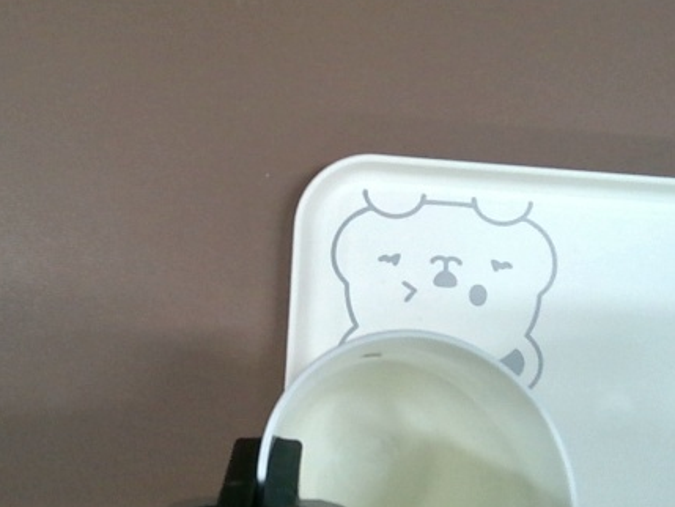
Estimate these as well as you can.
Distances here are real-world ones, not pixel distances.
If I drew a straight line from the point at x=232, y=33 to the point at x=59, y=296, how long would it be? Close to 14.0 cm.
In this photo, does the point at x=232, y=33 lie less than 20 cm from the point the shot was taken from? No
Report the depth value at the point at x=59, y=296. Approximately 25.9 cm.
How far away from the viewer does the point at x=222, y=449 sit? 26.2 cm, roughly.
Looking at this photo, what's the depth of the point at x=512, y=65? Roughly 29.0 cm.
Work out how far the point at x=638, y=325 is from the point at x=222, y=449. About 19.6 cm, straight-line.
How distant is the point at x=436, y=290 from the point at x=512, y=65? My estimate is 11.1 cm.
Say whether the point at x=638, y=325 is located less than 20 cm from the camera that shot this. No
